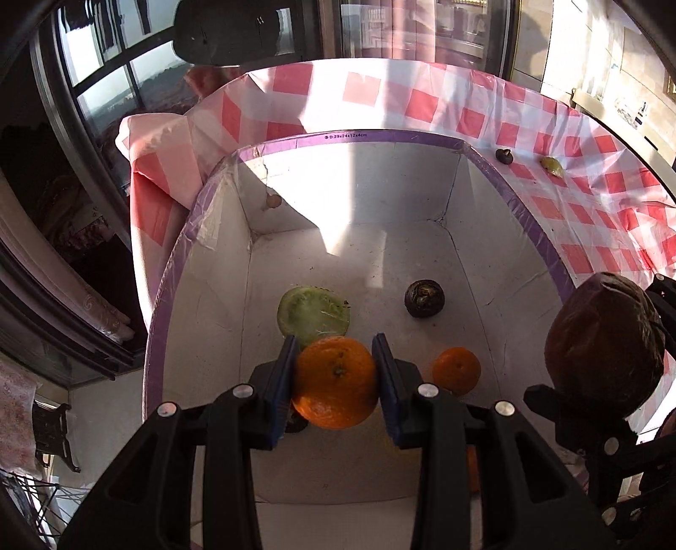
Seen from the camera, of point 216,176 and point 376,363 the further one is point 216,176.
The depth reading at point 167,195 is 154 millimetres.
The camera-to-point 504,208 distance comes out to 184 millimetres.
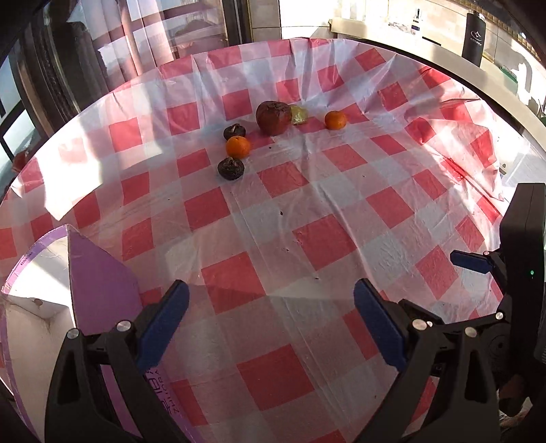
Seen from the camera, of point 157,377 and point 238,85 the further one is point 238,85.
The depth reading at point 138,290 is 209 millimetres.
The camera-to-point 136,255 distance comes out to 241 millimetres.
